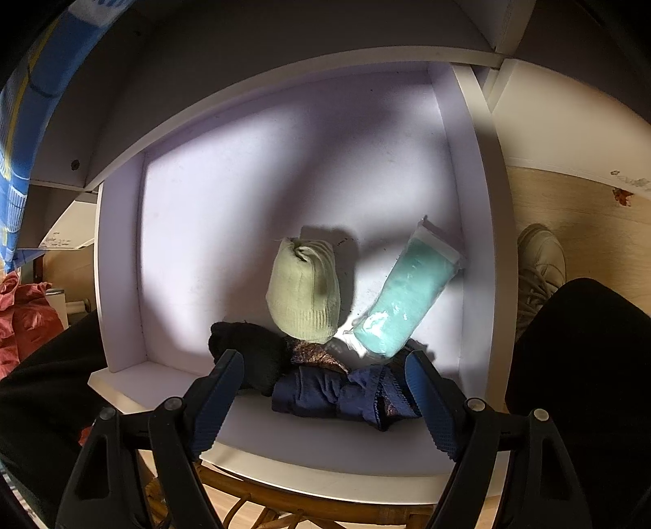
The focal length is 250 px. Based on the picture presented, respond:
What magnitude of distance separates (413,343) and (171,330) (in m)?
0.293

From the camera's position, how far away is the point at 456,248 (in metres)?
0.187

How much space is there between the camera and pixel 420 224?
0.183m

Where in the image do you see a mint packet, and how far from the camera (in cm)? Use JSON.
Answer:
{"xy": [411, 293], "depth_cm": 17.4}

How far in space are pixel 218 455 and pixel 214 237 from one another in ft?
0.705

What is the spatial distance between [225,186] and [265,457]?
0.848ft

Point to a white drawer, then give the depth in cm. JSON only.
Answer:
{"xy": [472, 244], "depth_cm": 15.9}

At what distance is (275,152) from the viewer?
226 millimetres

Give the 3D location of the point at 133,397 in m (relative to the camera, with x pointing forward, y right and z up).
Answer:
(0.199, -0.215, -0.131)

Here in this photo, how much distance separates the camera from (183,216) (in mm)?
265

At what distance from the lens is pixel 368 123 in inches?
7.79

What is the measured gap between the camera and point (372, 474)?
0.395ft

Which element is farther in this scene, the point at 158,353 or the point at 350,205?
the point at 158,353

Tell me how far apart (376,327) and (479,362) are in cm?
8.3

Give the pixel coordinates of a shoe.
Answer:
[541, 261]

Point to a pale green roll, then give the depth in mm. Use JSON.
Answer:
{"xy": [303, 297], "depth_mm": 180}

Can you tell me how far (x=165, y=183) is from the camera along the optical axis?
10.78 inches

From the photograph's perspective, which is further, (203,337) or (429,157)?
(203,337)

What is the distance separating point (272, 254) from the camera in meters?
0.235

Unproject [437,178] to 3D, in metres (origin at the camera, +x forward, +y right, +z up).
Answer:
(0.187, 0.099, 0.090)
